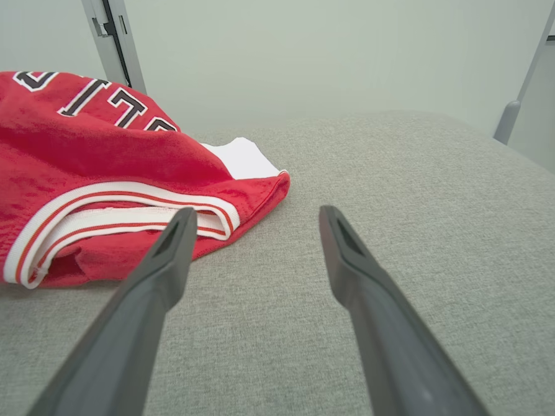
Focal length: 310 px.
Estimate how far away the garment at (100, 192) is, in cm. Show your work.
Actual size ≈ 15.0 cm
Edges: (98, 79), (102, 278)
Size in pixels = √((102 - 98)² + (278 - 79)²) = 199 px
Distance from the camera = focal length × actual size / size in pixels = 310 × 15.0 / 199 = 23.4 cm
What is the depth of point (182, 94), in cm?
72.5
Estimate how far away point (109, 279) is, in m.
0.225
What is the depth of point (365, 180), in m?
0.308
